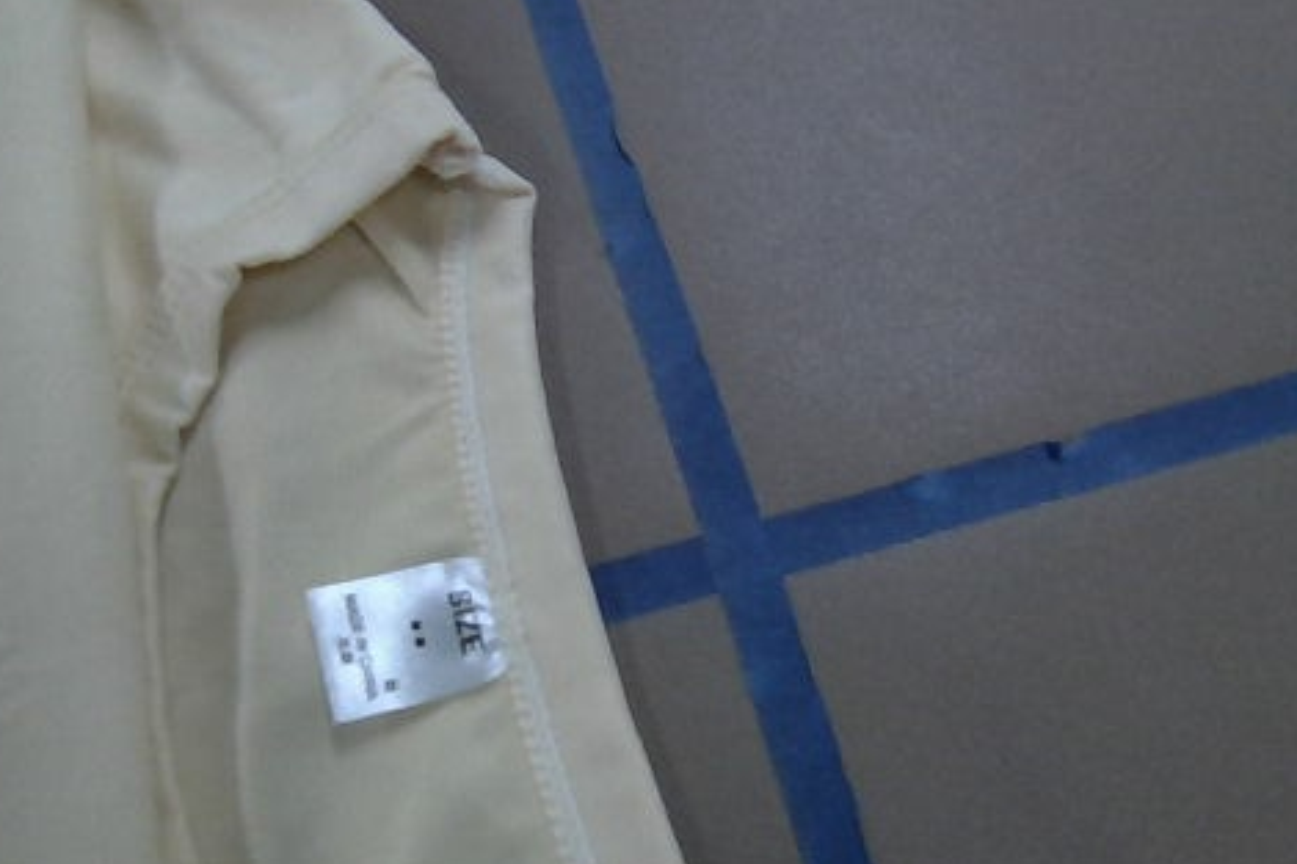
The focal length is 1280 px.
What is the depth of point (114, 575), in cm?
19.5
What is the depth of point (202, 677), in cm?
19.1
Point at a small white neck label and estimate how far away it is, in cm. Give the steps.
Pixel: (409, 636)
Endpoints: (318, 658), (492, 616)
Size in pixels = sqrt((492 - 318)**2 + (658 - 616)**2) = 179 px
True size ~ 2.6 cm
Distance from the camera = focal length * true size / size in pixels = 1280 * 2.6 / 179 = 18.6 cm
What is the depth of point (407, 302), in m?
0.216
